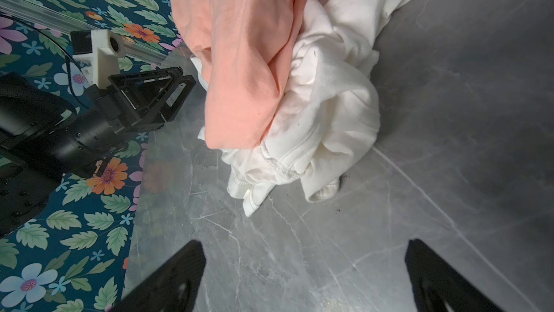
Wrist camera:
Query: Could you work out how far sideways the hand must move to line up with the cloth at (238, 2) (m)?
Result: left: 0.043 metres
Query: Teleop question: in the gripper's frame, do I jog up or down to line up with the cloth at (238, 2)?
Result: up
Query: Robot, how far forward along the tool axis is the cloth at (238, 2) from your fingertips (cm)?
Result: 10.4 centimetres
